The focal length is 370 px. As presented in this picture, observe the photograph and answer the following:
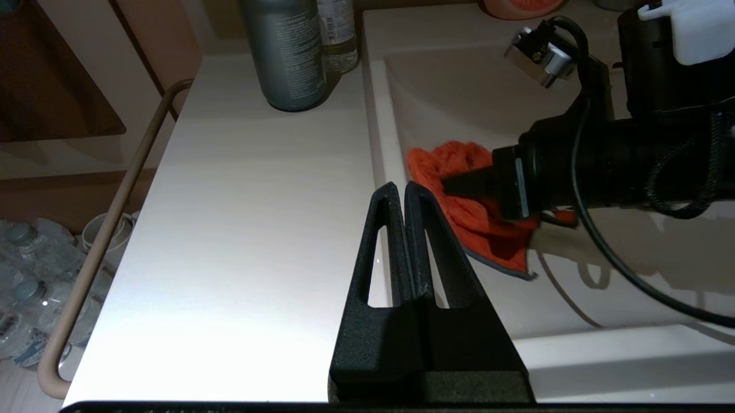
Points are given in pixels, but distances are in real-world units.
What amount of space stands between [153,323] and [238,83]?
0.321 metres

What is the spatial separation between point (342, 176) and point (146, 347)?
0.217m

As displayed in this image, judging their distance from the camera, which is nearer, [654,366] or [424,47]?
[654,366]

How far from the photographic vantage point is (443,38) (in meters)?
0.424

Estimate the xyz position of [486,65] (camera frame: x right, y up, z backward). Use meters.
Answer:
(0.136, 0.171, -0.424)

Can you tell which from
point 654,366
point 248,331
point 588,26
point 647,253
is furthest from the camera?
point 588,26

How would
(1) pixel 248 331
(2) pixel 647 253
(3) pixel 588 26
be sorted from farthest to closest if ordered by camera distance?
(3) pixel 588 26 > (2) pixel 647 253 > (1) pixel 248 331

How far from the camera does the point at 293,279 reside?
11.84 inches

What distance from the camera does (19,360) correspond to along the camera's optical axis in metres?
0.668

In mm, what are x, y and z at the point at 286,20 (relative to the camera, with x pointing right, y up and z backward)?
(-77, 184, -350)

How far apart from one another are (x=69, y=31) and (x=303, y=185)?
40.7cm

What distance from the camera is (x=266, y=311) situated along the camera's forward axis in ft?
0.930

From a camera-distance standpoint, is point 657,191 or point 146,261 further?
point 146,261

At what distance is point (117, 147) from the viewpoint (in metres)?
0.661

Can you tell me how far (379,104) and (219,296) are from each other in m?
0.218

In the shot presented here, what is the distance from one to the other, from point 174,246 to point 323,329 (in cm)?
15.6

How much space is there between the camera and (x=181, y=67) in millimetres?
553

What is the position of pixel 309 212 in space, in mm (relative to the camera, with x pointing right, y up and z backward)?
(-54, 1, -344)

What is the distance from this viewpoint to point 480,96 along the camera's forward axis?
445mm

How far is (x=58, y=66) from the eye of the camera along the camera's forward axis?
497 millimetres

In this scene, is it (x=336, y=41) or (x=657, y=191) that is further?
(x=336, y=41)

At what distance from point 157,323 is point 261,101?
11.04 inches

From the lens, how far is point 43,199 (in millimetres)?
774
